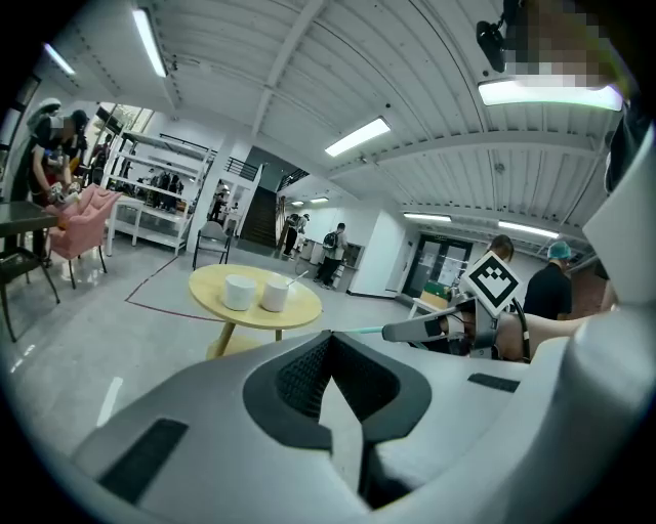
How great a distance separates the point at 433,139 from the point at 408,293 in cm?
487.0

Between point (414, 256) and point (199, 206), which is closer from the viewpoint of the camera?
point (199, 206)

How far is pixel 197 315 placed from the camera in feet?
3.889

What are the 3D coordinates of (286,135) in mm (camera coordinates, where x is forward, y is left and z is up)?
(2702, 908, 2657)

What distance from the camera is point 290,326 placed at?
474mm

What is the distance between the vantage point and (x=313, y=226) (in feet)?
19.270

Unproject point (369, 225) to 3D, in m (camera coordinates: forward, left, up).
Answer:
(4.086, -1.098, 0.942)

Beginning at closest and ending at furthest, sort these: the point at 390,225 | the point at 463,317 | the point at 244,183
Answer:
the point at 463,317 → the point at 390,225 → the point at 244,183

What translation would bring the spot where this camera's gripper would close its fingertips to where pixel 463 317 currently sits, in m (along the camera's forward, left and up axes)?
(0.046, -0.166, -0.022)

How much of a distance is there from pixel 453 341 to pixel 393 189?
166.93 inches

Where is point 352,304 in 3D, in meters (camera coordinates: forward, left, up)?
(3.379, -0.514, -1.004)

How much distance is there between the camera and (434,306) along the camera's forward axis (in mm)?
1658

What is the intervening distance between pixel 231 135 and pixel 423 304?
4607mm

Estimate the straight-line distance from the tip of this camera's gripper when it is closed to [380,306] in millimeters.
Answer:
4294

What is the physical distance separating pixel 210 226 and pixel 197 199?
3.865 ft

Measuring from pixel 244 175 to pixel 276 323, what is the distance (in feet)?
30.407

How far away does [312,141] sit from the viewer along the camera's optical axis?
274.5 centimetres

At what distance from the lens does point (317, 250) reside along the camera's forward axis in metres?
5.144

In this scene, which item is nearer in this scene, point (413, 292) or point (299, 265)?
point (299, 265)

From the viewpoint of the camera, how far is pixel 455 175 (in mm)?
2080

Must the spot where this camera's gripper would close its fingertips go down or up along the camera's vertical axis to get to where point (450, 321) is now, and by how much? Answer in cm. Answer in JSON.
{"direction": "down", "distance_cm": 2.6}

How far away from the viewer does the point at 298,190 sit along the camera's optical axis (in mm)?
5539

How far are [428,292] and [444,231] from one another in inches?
148.24

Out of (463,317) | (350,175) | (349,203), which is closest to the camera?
(463,317)

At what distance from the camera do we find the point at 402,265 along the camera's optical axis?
5081mm

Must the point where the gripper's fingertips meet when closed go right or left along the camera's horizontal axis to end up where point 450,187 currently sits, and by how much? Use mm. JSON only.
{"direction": "right", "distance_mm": 2432}

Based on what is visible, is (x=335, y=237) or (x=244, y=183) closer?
(x=335, y=237)
